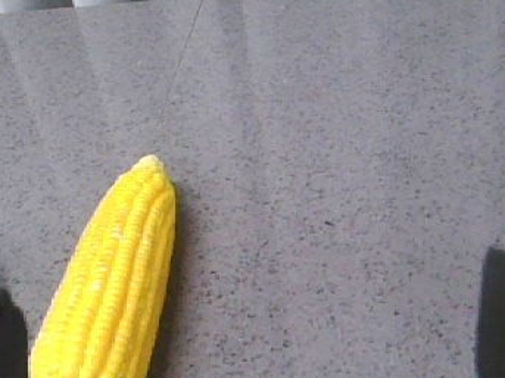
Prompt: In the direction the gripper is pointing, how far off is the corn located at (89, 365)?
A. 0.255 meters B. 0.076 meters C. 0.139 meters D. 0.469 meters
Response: C

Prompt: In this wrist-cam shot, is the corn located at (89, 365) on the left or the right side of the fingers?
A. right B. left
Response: B

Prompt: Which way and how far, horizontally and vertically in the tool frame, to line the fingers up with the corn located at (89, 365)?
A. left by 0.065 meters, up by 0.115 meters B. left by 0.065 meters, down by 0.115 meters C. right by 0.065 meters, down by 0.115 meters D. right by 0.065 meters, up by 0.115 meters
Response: B

